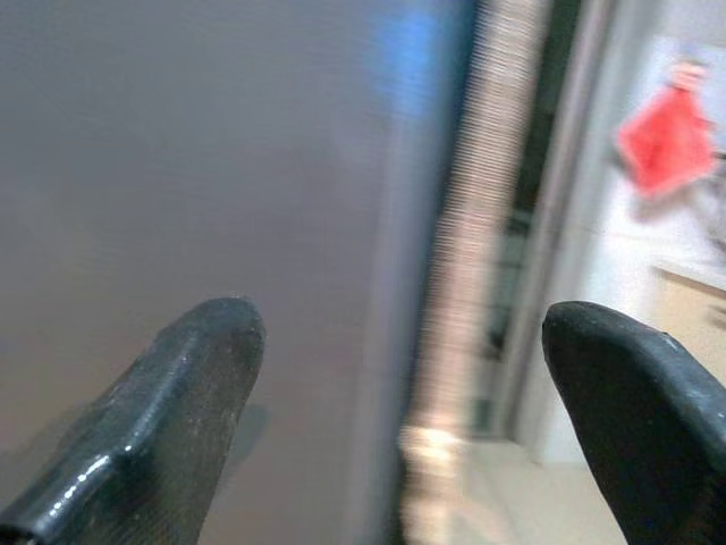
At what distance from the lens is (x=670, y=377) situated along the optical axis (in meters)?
0.065

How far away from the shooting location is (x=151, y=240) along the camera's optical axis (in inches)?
6.81

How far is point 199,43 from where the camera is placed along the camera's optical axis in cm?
15.7

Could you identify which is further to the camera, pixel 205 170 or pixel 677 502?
pixel 205 170

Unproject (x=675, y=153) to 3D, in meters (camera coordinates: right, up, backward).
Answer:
(0.737, 0.283, -1.082)

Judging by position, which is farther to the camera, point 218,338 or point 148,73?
point 148,73

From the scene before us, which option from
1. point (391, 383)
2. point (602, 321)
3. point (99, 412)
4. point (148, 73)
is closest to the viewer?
point (99, 412)

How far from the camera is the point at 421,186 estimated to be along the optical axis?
0.183 metres

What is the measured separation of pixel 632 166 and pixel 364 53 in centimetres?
120.1

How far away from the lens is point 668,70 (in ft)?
3.512

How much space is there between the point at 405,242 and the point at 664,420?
13.0cm

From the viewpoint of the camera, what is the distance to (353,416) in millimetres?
204

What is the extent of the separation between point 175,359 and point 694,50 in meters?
1.372

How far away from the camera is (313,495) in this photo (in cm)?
21.3

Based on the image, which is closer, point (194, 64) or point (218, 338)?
point (218, 338)

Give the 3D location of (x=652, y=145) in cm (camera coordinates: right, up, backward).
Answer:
(69.9, 30.9, -110.9)

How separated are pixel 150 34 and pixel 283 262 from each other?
90mm

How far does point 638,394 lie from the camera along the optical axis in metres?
0.070

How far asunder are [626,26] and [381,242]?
128.0 cm

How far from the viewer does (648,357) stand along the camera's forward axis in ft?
0.228

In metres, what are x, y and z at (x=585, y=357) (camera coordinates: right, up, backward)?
(0.041, -0.015, -0.084)

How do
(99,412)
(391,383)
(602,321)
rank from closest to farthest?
1. (99,412)
2. (602,321)
3. (391,383)

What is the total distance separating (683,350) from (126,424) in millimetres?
81
